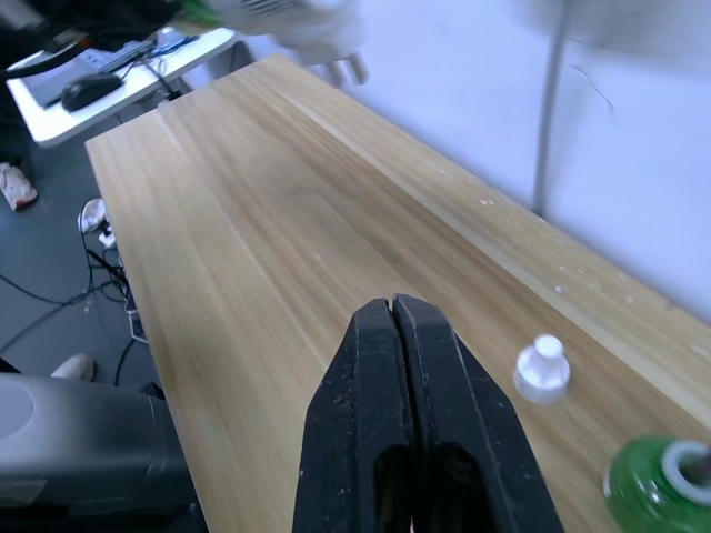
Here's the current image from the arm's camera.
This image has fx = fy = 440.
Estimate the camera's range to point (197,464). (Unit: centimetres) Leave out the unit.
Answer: 25.7
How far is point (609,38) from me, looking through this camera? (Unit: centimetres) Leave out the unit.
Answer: 22.0
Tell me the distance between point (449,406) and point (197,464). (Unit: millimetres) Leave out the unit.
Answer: 241
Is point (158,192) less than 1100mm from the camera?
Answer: Yes.
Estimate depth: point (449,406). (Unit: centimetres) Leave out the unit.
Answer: 6.4
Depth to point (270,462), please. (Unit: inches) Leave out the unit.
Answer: 9.8
